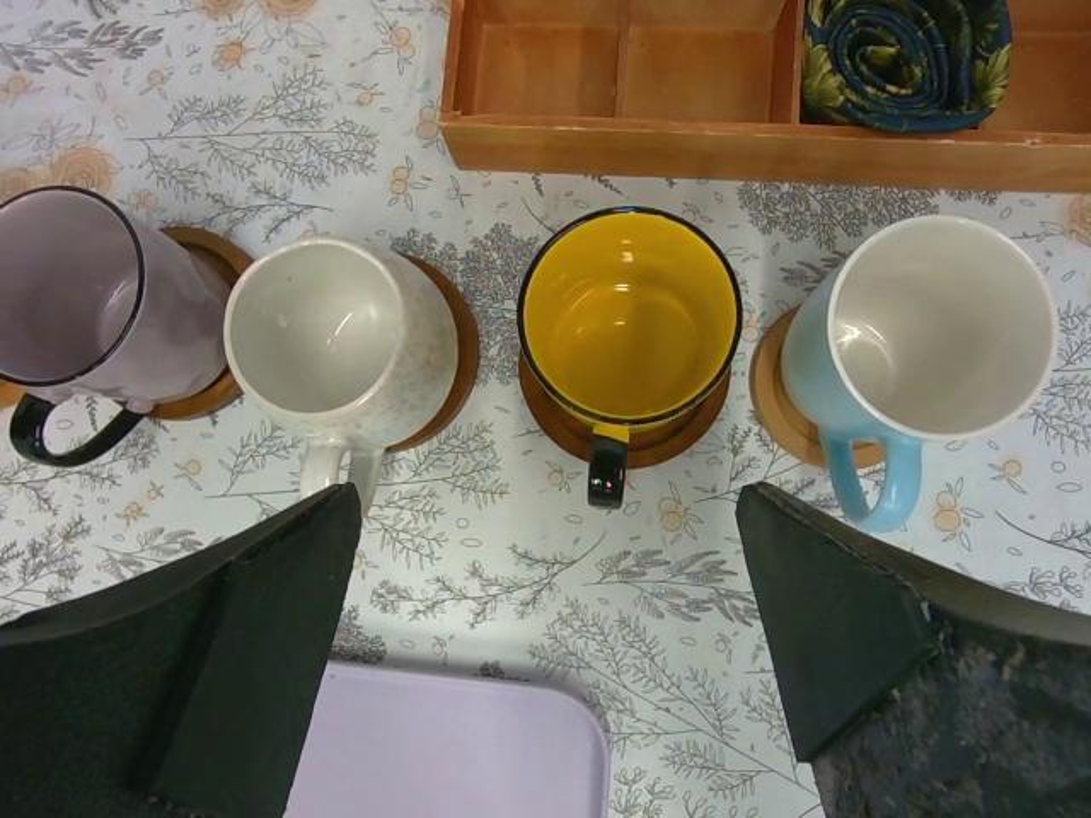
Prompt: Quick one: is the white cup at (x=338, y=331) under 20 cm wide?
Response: yes

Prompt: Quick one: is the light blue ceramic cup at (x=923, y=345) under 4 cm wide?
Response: no

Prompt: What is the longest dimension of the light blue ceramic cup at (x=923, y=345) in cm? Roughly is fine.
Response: 11 cm

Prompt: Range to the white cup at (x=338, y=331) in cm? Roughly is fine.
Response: 35 cm

